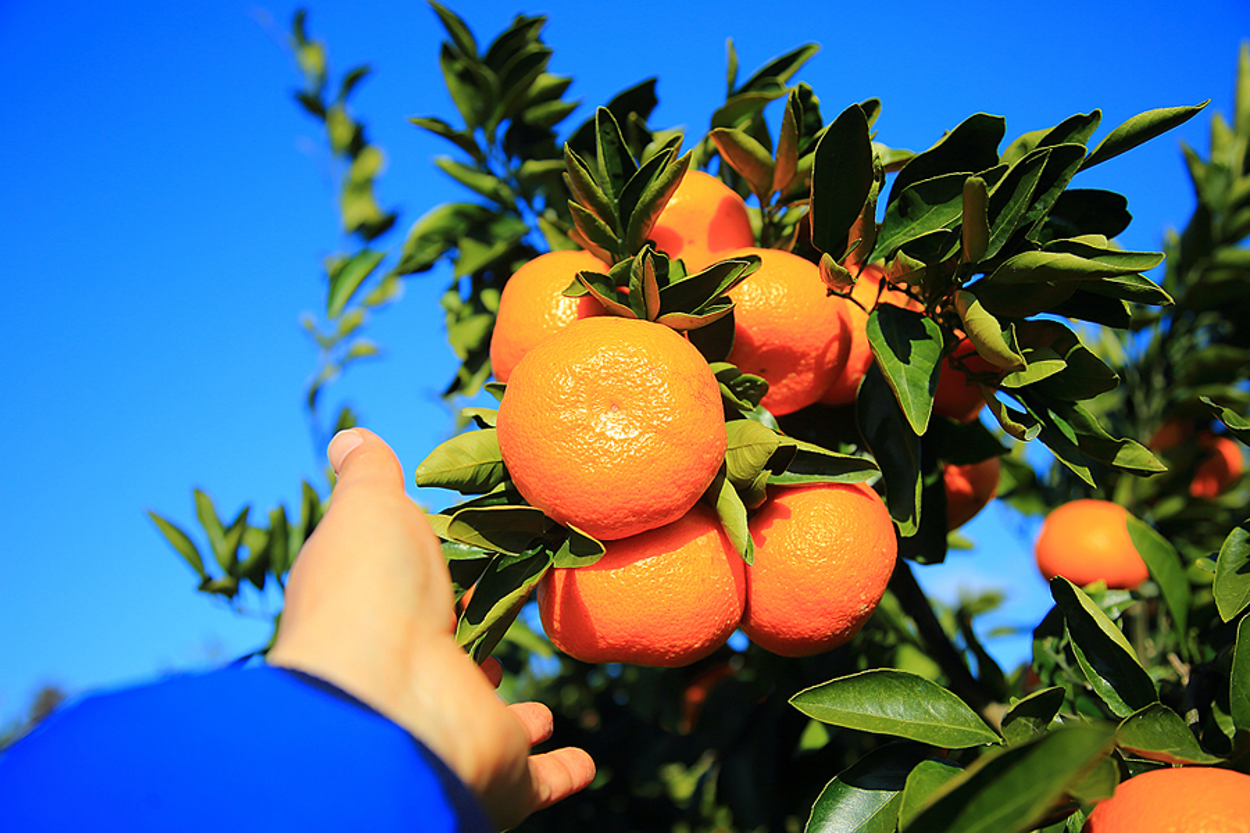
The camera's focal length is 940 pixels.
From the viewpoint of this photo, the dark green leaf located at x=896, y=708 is 29.9 centimetres away.
